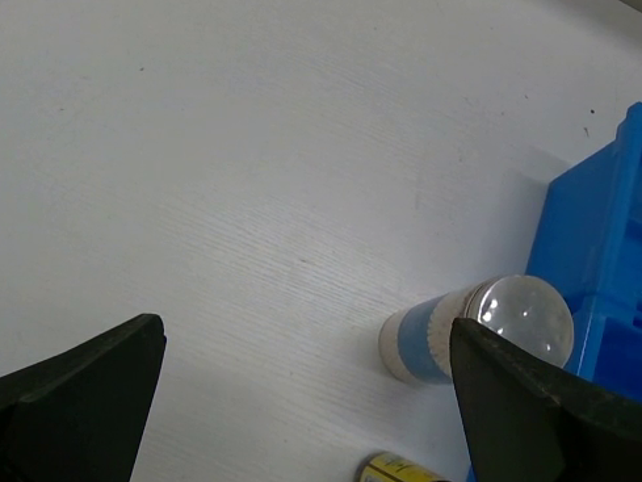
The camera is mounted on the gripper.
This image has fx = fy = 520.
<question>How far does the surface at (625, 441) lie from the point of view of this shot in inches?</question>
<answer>2.4 inches from the camera.</answer>
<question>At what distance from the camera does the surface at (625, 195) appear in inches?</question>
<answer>It's about 13.7 inches away.</answer>
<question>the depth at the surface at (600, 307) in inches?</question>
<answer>Looks like 12.6 inches.</answer>
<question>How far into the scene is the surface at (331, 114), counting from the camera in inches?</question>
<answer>It's roughly 17.4 inches from the lens.</answer>
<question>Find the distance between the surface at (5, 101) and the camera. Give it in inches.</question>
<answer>Around 15.1 inches.</answer>
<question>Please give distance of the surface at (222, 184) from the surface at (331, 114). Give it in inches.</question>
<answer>That's roughly 4.4 inches.</answer>
